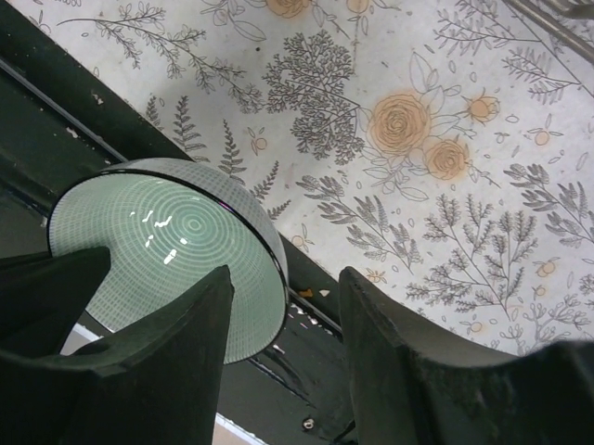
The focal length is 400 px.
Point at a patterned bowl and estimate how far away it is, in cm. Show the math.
Position in the image: (162, 209)
Opposite edges: (49, 218), (285, 283)
Span in pixels = sqrt((285 - 49)**2 + (283 - 218)**2) = 245 px
Actual span ~ 10.7 cm
Depth = focal length * actual span / span in pixels = 400 * 10.7 / 245 = 17.5 cm
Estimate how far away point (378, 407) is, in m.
0.086
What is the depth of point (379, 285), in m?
0.301
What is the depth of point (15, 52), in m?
0.245
